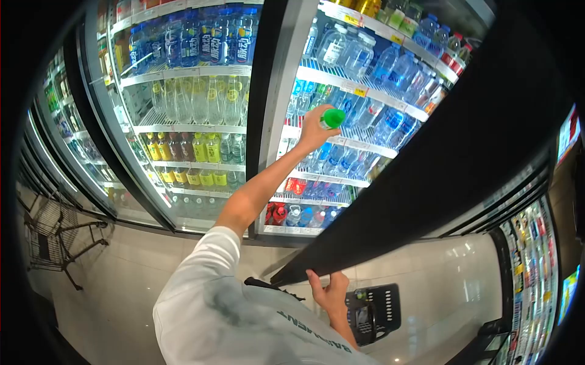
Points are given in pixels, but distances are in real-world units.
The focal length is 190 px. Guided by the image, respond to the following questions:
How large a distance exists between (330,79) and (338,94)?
0.774 ft

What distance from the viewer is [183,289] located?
0.162 metres

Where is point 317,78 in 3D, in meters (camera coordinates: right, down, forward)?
(0.047, -0.370, 0.503)

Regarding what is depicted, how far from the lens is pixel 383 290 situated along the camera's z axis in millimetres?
1397

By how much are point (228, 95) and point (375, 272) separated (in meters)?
2.060

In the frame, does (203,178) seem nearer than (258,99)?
No

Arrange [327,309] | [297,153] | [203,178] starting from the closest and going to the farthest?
1. [327,309]
2. [297,153]
3. [203,178]

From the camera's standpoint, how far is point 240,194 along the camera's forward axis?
1.295ft

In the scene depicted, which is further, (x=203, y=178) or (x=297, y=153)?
(x=203, y=178)

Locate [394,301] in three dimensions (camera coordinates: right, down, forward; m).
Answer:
(0.770, 0.879, 1.231)

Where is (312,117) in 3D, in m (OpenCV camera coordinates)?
(0.027, -0.204, 0.457)

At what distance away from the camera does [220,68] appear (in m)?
0.429

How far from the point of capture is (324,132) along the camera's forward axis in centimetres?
46.5

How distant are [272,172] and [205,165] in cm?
61.0

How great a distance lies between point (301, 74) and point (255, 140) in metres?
0.258

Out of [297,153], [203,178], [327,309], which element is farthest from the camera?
[203,178]

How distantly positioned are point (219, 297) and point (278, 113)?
1.466 feet

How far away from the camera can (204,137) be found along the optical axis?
77.4cm

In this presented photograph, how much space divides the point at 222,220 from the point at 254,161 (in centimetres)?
25.3

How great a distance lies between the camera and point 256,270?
1.613 meters

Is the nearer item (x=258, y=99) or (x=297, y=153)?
(x=258, y=99)

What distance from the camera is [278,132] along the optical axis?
530 millimetres

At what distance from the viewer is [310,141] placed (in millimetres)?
454
